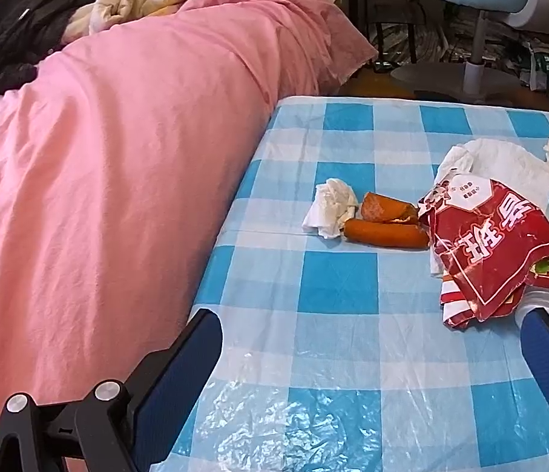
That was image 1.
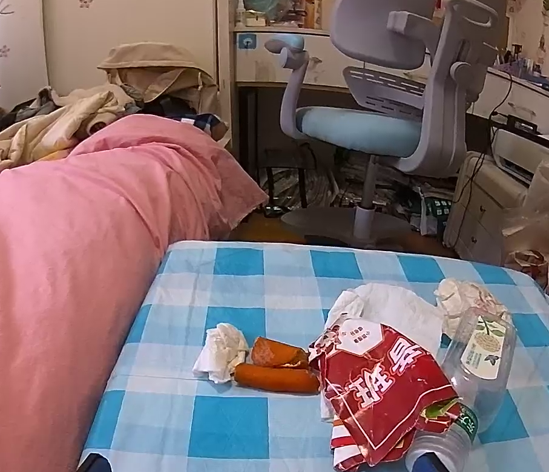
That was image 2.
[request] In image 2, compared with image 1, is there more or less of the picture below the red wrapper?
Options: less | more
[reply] less
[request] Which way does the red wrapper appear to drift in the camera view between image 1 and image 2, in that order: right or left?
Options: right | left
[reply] left
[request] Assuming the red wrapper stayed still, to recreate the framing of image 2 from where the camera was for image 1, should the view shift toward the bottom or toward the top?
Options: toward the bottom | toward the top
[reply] toward the top
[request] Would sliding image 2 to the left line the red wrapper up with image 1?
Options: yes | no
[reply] no
